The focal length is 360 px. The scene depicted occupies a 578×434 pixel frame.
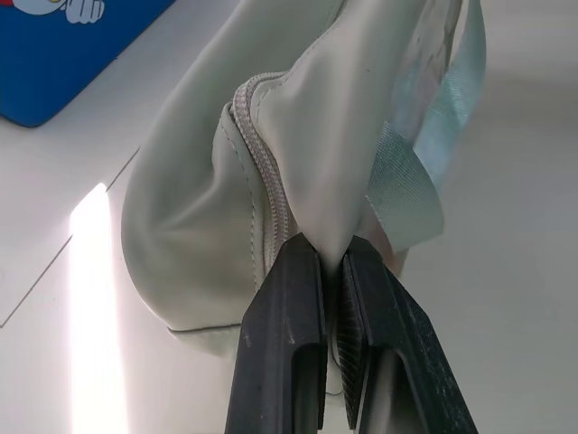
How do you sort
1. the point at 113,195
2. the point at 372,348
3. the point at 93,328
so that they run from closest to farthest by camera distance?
the point at 372,348 < the point at 93,328 < the point at 113,195

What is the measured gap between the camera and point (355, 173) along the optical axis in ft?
0.264

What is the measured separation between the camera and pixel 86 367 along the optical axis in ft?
0.716

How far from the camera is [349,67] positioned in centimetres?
8.8

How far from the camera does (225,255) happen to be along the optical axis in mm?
111

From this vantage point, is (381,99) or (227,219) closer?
(381,99)

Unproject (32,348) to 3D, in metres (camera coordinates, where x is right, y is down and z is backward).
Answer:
(-0.168, 0.086, -0.232)

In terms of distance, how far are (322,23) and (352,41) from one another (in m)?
0.041

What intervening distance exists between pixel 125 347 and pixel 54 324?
2.38 inches

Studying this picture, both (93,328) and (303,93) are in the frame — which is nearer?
(303,93)

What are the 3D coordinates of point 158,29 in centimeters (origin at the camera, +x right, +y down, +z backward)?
(-15.4, -22.2, -41.6)

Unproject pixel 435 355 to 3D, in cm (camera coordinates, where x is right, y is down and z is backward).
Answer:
(2.5, 2.4, -6.1)

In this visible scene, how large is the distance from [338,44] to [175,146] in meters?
0.056

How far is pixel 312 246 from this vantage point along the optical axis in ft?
0.271

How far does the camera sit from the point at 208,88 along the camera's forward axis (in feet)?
0.384

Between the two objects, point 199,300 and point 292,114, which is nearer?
point 292,114

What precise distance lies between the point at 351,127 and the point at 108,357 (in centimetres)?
21.4

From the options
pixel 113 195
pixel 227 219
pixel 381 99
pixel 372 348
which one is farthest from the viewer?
pixel 113 195

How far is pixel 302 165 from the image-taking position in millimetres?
86

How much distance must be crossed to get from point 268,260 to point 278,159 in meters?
0.031

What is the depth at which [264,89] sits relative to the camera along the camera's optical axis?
9.9 centimetres

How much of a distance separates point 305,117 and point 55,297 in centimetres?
24.8

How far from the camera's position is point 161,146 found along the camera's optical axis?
11.1 cm
